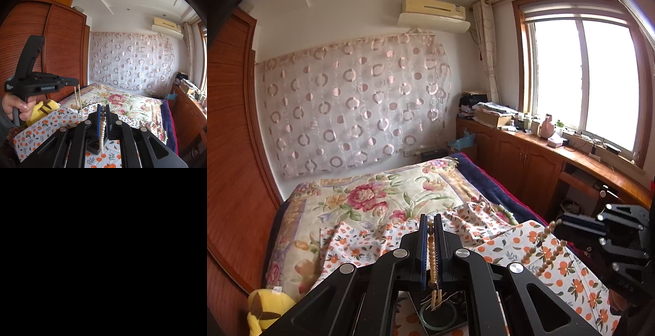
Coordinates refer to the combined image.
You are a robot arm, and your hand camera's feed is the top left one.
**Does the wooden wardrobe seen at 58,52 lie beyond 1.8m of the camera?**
no

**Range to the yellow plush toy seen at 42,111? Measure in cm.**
52.4

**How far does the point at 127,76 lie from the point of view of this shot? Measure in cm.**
201.2

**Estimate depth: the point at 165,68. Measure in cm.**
148.7

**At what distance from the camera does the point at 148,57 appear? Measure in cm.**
162.6

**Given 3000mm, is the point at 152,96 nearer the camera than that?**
yes

